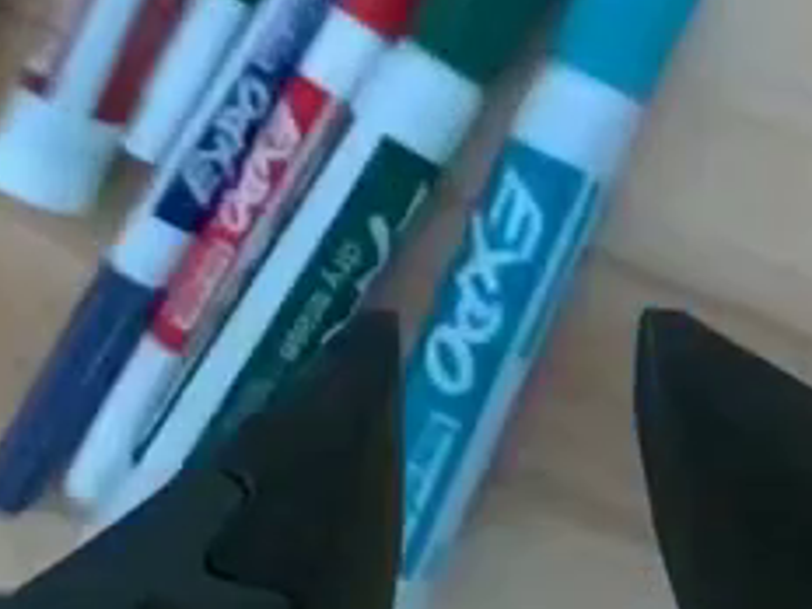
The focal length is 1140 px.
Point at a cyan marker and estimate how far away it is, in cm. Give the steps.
Pixel: (544, 285)
Opposite edges: (460, 238), (569, 285)
Apparent size = √((569 - 460)² + (285 - 238)²) = 119 px
Physical size ≈ 1.7 cm
Depth = focal length · physical size / apparent size = 1140 · 1.7 / 119 = 16.3 cm
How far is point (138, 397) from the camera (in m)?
0.180
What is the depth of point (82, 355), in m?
0.183
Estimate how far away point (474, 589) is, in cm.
18.0
